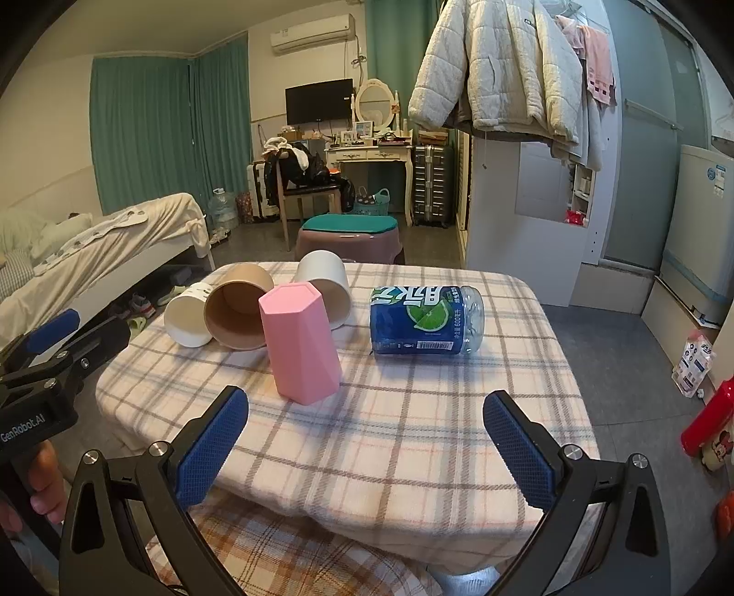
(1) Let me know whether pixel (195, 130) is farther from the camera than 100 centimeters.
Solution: yep
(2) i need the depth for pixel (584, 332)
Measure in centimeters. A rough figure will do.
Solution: 105 centimeters
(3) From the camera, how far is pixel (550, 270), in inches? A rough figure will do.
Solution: 45 inches
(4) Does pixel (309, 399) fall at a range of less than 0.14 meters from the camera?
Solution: nope
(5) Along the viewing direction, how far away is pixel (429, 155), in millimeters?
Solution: 1978 millimeters
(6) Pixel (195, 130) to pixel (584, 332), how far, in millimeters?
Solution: 4425 millimeters
